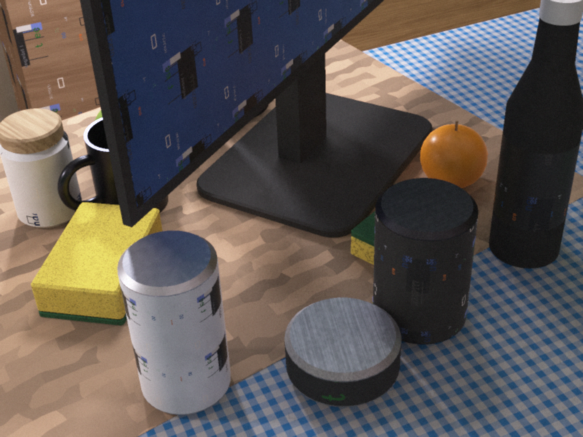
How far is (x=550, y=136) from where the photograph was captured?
667 mm

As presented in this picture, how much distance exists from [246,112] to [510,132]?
0.21 m

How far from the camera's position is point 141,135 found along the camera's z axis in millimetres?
603

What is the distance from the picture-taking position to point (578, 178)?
847 millimetres

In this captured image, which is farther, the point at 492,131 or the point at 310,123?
the point at 492,131

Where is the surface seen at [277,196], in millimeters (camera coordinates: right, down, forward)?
(-13, -21, 825)

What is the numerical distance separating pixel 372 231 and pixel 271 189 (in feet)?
0.42

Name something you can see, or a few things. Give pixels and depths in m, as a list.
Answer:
- sponge [90, 266]: 0.713 m
- jar [37, 166]: 0.768 m

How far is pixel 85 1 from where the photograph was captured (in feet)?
1.72

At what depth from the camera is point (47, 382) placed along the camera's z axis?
66.3 centimetres

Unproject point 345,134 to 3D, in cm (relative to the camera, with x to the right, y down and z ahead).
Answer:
(5.6, -8.6, 90.6)

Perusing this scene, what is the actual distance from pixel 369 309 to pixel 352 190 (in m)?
0.19

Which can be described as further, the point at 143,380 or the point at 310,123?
the point at 310,123

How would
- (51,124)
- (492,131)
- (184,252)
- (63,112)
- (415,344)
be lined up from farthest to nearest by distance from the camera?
1. (63,112)
2. (492,131)
3. (51,124)
4. (415,344)
5. (184,252)

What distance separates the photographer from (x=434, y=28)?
2.91 meters

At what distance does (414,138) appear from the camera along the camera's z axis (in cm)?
89.5

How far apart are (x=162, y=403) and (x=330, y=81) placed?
503 millimetres

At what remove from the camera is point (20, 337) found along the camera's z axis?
2.306 feet
